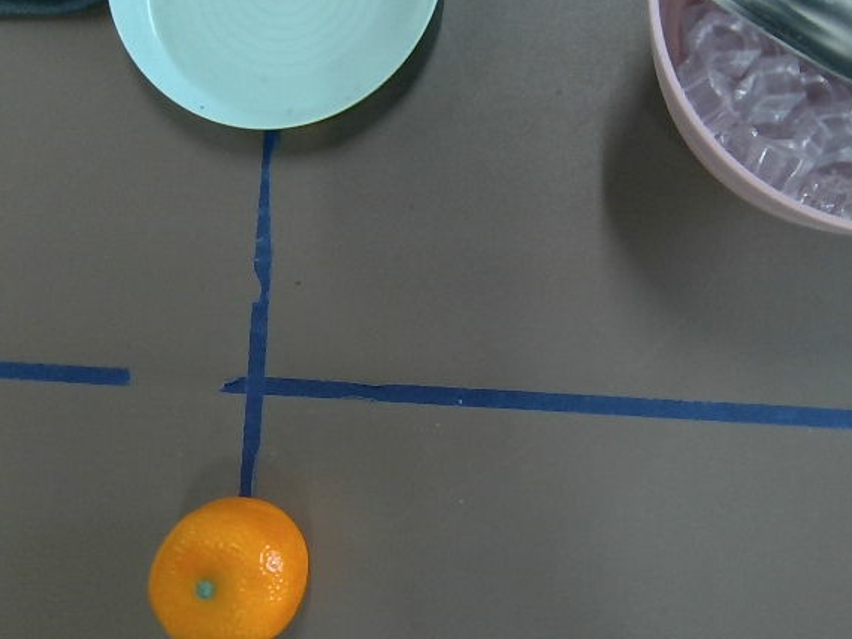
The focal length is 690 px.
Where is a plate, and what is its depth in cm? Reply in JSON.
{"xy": [250, 54], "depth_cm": 38.2}
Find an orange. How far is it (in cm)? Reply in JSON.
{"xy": [229, 570], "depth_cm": 32.0}
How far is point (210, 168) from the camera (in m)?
0.385
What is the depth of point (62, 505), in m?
0.388
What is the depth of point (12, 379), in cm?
39.2
